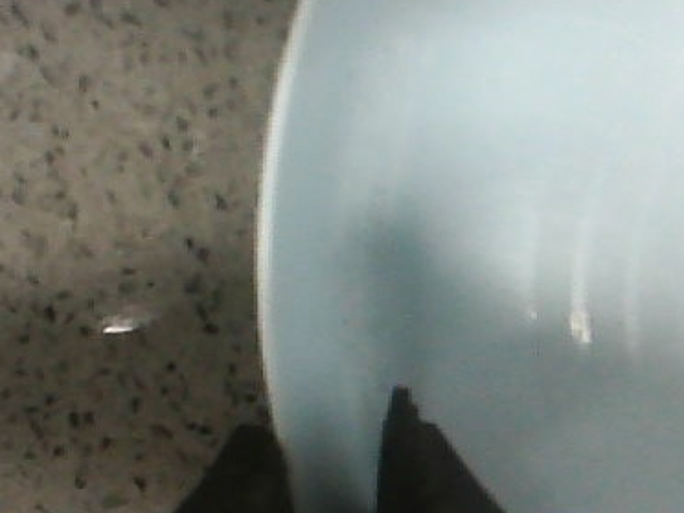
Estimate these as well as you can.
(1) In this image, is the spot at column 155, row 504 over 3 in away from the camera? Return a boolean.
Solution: True
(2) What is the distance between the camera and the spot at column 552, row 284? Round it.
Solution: About 0.12 m.
